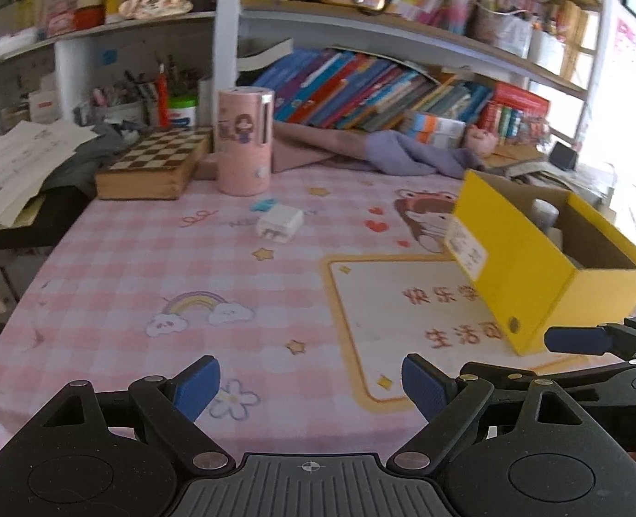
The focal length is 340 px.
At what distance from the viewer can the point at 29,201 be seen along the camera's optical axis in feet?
1.409

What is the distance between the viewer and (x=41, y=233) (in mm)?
409

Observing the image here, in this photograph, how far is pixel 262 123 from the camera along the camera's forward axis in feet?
1.550

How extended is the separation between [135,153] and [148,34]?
0.507 m

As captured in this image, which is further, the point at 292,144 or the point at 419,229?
the point at 292,144

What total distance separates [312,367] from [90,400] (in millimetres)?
231

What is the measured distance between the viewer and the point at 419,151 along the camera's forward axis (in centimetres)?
71.7

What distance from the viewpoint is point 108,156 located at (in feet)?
1.713

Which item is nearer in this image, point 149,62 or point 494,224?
point 494,224

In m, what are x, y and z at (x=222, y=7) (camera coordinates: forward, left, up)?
(0.509, 0.179, 0.481)

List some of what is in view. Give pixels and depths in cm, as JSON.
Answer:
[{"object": "white charger plug", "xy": [280, 224], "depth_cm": 42.4}, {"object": "pink cylindrical holder", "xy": [245, 142], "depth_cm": 47.9}, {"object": "wooden chessboard box", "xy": [155, 162], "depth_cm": 50.1}, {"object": "yellow cardboard box", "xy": [528, 273], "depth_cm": 31.2}]

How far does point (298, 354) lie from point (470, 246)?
0.270m

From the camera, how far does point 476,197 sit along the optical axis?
40.5cm

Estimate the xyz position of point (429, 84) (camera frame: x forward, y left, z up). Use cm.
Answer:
(73.9, -27.4, 43.0)

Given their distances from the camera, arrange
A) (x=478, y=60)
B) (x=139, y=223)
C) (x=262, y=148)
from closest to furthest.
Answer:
(x=139, y=223) < (x=262, y=148) < (x=478, y=60)

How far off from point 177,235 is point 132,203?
0.139 m

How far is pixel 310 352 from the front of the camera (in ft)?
0.988

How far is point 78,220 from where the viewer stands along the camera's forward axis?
0.435m
